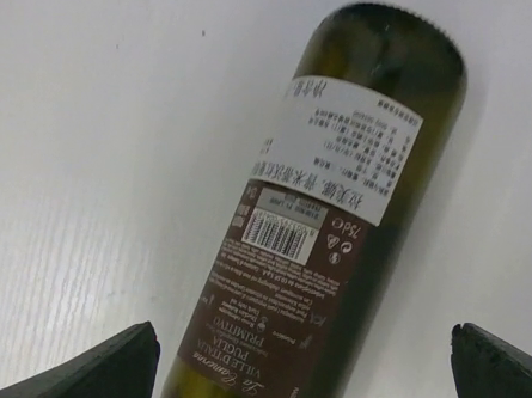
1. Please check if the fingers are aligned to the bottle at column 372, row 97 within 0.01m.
No
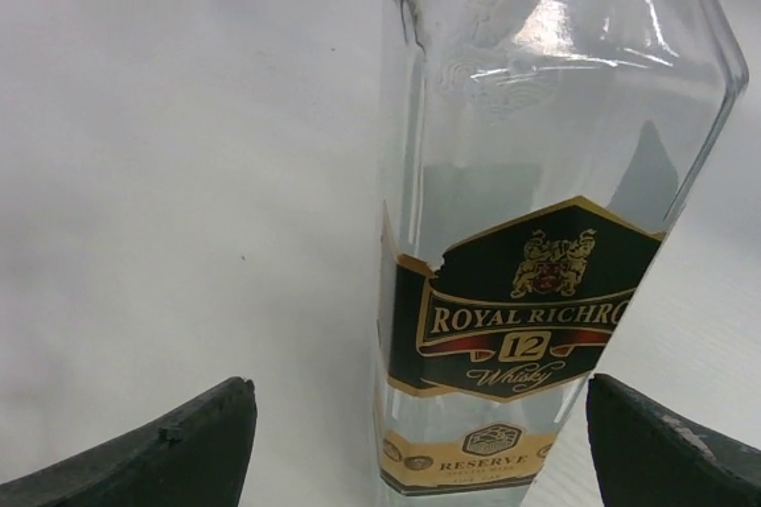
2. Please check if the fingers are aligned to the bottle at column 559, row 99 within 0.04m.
No
